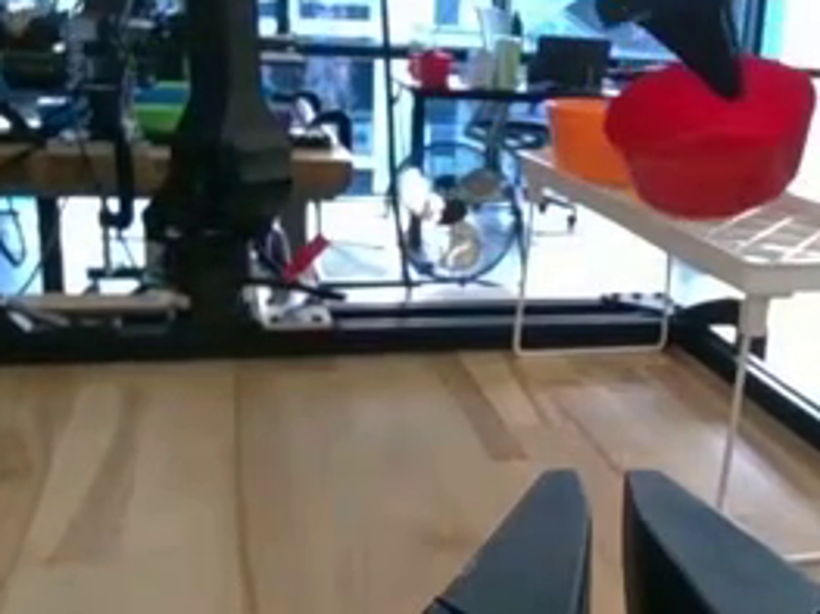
Q1. I'm about to grab the red bowl at pixel <709, 151>. How wide is it in metres? Digits only.
A1. 0.108

Q2. How much distance separates the camera from the red bowl at pixel <709, 151> in metres? Digits only.
A2. 0.537

